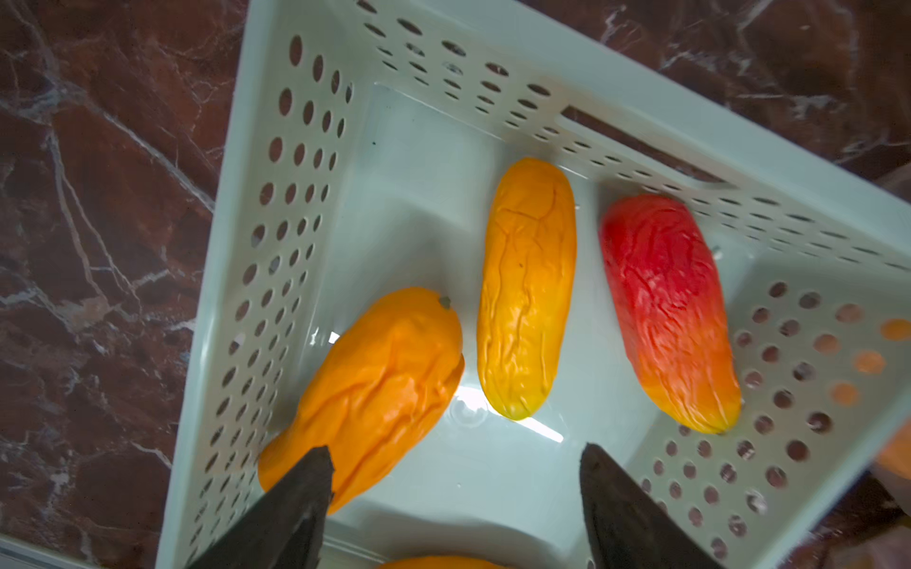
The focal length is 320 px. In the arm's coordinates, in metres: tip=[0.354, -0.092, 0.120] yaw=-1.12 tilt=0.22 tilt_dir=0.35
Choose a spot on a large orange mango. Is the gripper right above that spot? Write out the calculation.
Large orange mango: at (374, 394)
Spot straight below the gripper: (451, 366)
Error right in the picture ≈ -0.034 m
Error up in the picture ≈ -0.009 m
Picture right, in the arm's axes = (cos(yaw), sin(yaw)) = (cos(-1.12), sin(-1.12)) = (0.436, -0.900)
Picture up, in the arm's axes = (-sin(yaw), cos(yaw)) = (0.900, 0.436)
Move = error right × picture right + error up × picture up = -0.034 × (0.436, -0.900) + (-0.009) × (0.900, 0.436) = (-0.023, 0.027) m
New position = tip + move = (0.354, -0.092) + (-0.023, 0.027) = (0.331, -0.065) m
Distance to move = √((-0.023)² + 0.027²) = 0.035 m
Lined up (within 0.02 m)? 0.035 ≥ 0.02, so no
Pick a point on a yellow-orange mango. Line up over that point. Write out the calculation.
Yellow-orange mango: at (528, 291)
Spot straight below the gripper: (451, 366)
Error right in the picture ≈ 0.036 m
Error up in the picture ≈ 0.033 m
Picture right, in the arm's axes = (cos(yaw), sin(yaw)) = (cos(-1.12), sin(-1.12)) = (0.436, -0.900)
Picture up, in the arm's axes = (-sin(yaw), cos(yaw)) = (0.900, 0.436)
Move = error right × picture right + error up × picture up = 0.036 × (0.436, -0.900) + 0.033 × (0.900, 0.436) = (0.045, -0.018) m
New position = tip + move = (0.354, -0.092) + (0.045, -0.018) = (0.399, -0.110) m
Distance to move = √(0.045² + (-0.018)²) = 0.048 m
Lined up to begin with (within 0.02 m)? 0.048 ≥ 0.02, so no
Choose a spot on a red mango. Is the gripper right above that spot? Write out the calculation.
Red mango: at (664, 309)
Spot straight below the gripper: (451, 366)
Error right in the picture ≈ 0.100 m
Error up in the picture ≈ 0.024 m
Picture right, in the arm's axes = (cos(yaw), sin(yaw)) = (cos(-1.12), sin(-1.12)) = (0.436, -0.900)
Picture up, in the arm's axes = (-sin(yaw), cos(yaw)) = (0.900, 0.436)
Move = error right × picture right + error up × picture up = 0.100 × (0.436, -0.900) + 0.024 × (0.900, 0.436) = (0.065, -0.080) m
New position = tip + move = (0.354, -0.092) + (0.065, -0.080) = (0.419, -0.172) m
Distance to move = √(0.065² + (-0.080)²) = 0.103 m
Lined up (within 0.02 m)? 0.103 ≥ 0.02, so no
